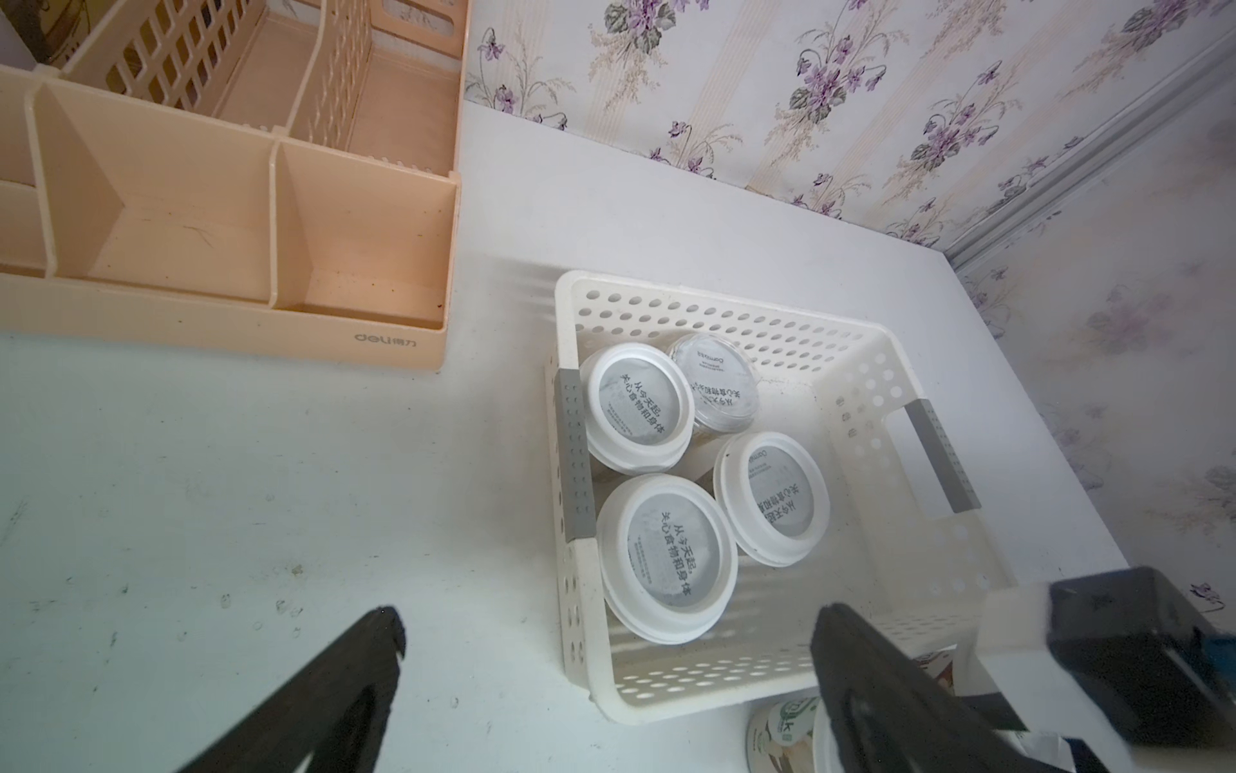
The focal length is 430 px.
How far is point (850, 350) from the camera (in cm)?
37.6
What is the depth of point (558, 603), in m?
0.247
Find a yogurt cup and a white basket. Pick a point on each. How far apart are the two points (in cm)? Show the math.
Yogurt cup: at (667, 549), depth ≈ 21.2 cm
White basket: at (911, 567), depth ≈ 32.6 cm
Difference across the image ≈ 20.7 cm
Depth difference = 32.6 - 21.2 = 11.4 cm
Straight-line distance = √(difference across the image² + depth difference²) = √(20.7² + 11.4²) = 23.6 cm
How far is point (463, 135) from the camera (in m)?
0.395
